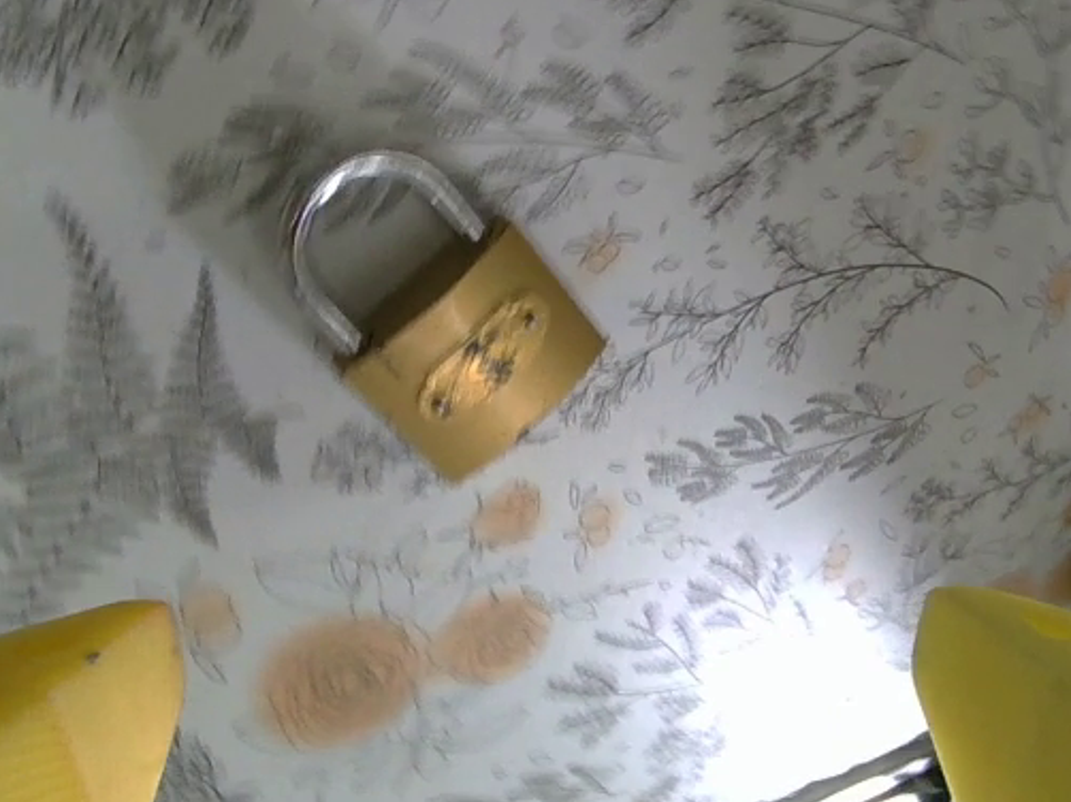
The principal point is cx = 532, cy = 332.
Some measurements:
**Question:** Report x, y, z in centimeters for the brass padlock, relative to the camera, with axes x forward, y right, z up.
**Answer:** (17.0, -1.2, -0.4)

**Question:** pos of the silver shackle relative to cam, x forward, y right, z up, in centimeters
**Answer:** (16.8, -2.9, 3.4)

